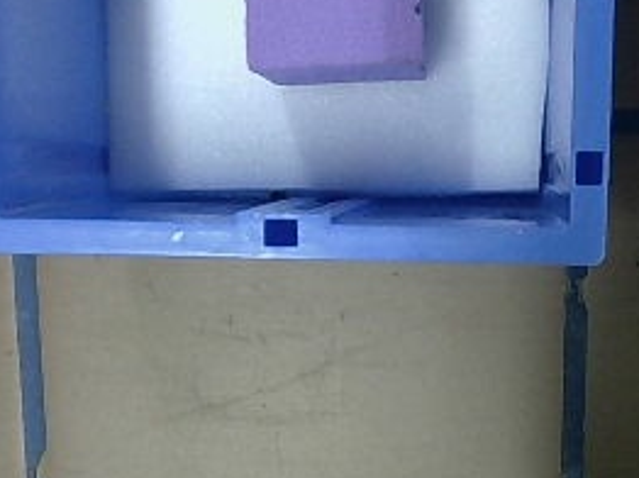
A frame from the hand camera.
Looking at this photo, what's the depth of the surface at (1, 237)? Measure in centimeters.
It's 42.3 centimeters away.
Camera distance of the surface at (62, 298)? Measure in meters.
About 0.586 meters.
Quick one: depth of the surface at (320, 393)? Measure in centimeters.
Looks like 56.9 centimeters.
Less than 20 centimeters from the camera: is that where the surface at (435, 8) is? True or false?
False.
